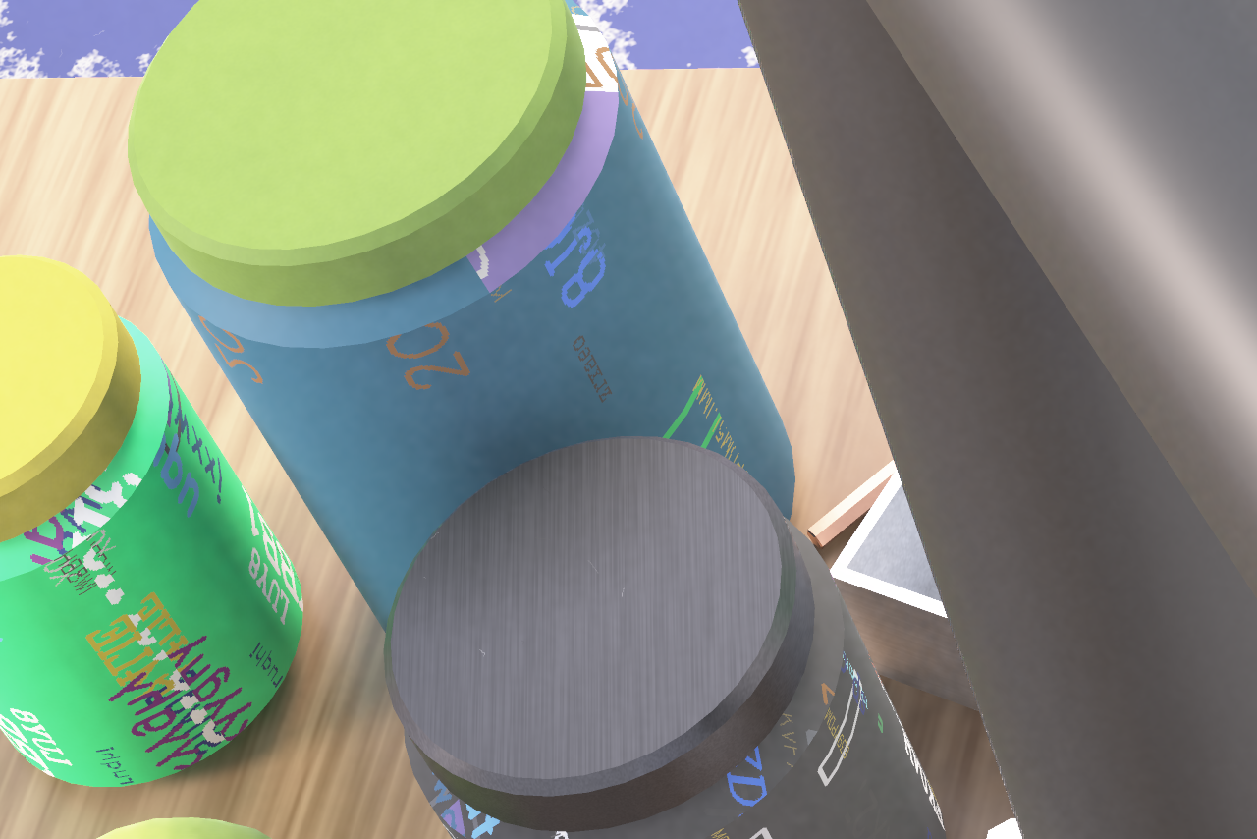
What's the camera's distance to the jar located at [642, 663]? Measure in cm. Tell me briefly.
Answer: The camera is 68.2 cm from the jar located at [642, 663].
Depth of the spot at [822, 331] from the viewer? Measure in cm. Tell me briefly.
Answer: Close to 84.1 cm.
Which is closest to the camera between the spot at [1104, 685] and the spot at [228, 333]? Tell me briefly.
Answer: The spot at [1104, 685] is in front.
